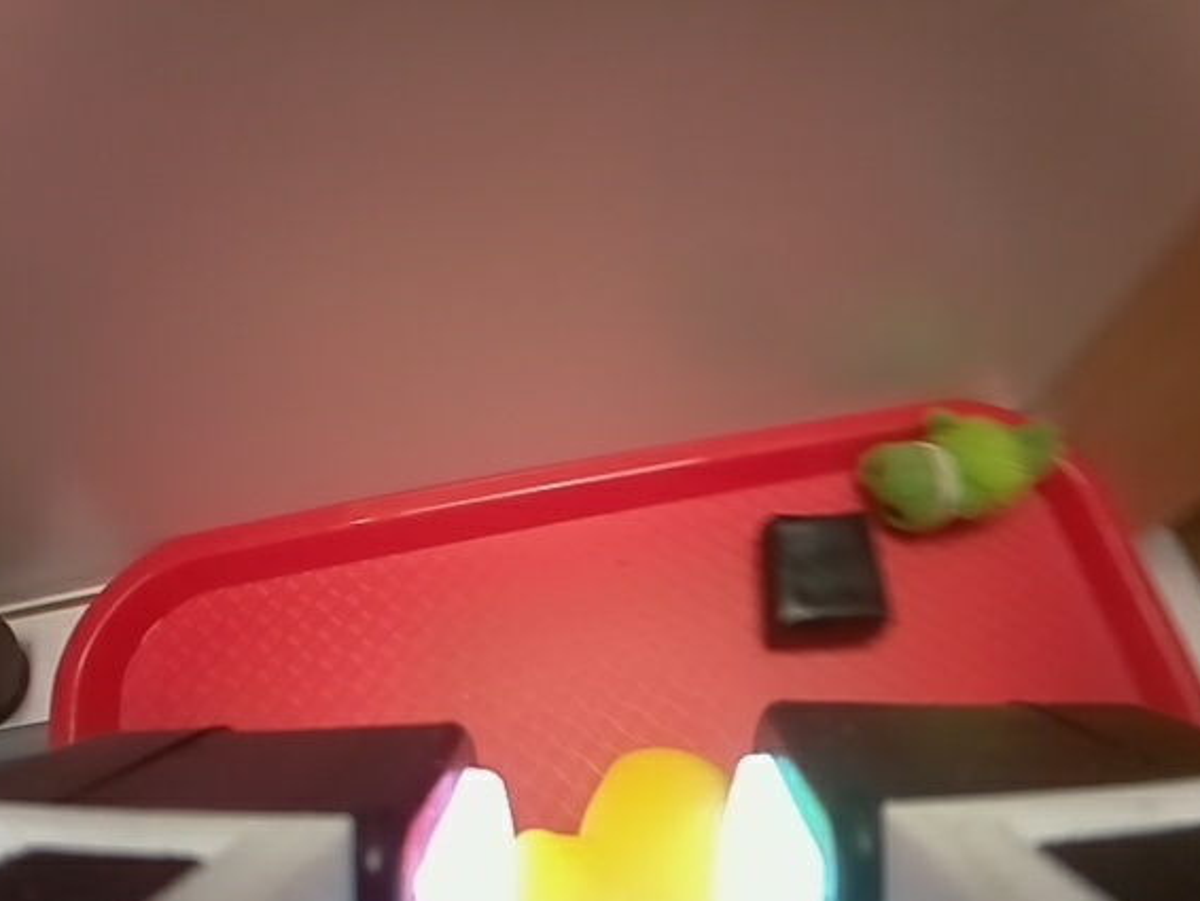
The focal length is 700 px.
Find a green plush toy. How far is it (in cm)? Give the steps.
Pixel: (976, 465)
Endpoints: (866, 488), (1059, 437)
Size in pixels = sqrt((1059 - 866)^2 + (488 - 437)^2) = 200 px
Actual size ≈ 8.4 cm
Distance = focal length * actual size / size in pixels = 700 * 8.4 / 200 = 29.4 cm
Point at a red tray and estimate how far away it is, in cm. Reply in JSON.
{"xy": [567, 609], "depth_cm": 27.8}
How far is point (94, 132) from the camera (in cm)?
14.8
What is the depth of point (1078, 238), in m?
0.239
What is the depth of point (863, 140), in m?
0.193
